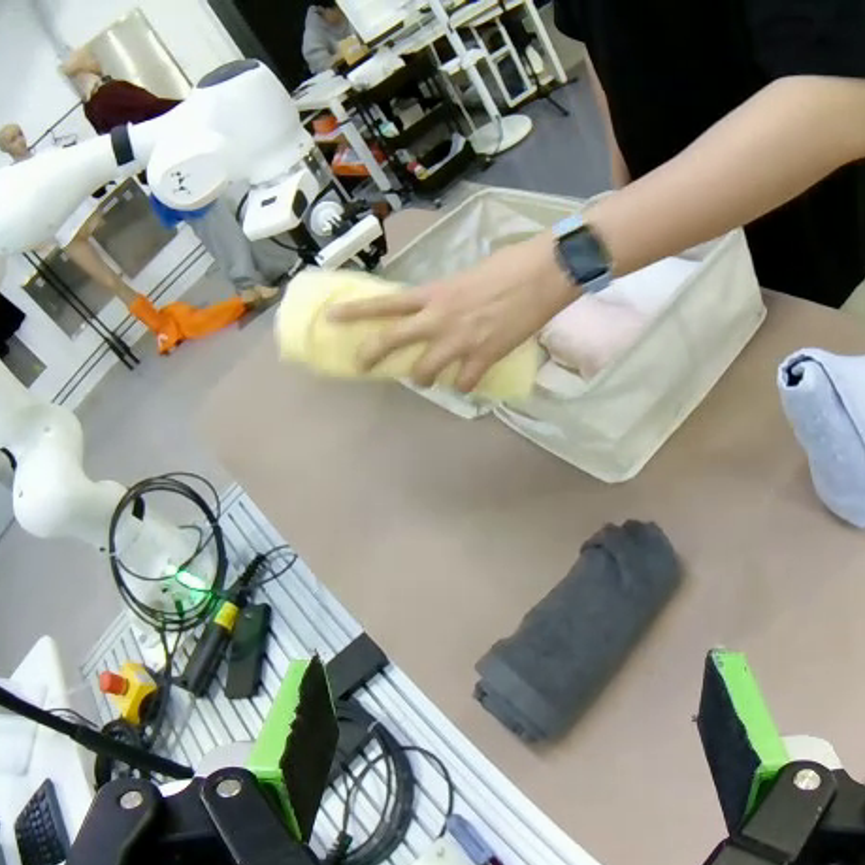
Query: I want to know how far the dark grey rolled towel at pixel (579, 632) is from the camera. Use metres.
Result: I'd estimate 0.536 m.
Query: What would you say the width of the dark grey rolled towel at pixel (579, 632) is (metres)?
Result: I'd say 0.085 m.
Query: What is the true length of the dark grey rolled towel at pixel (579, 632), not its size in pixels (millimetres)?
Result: About 209 mm, I think.
